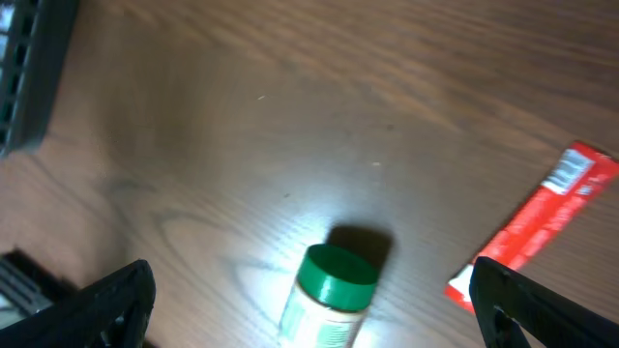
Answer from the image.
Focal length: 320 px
What advance is still needed to bring the fingertips level with the green-lidded jar, in metres?
Answer: 0.112
Along the approach axis only, how far from the fingertips to the red packet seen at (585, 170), in metres?
Answer: 0.140
quick check: the red packet left or right of the tool tip
Answer: right
How far across, left or right, is the green-lidded jar from the jaws, in metres? Use signs: + is left.
Answer: -0.021
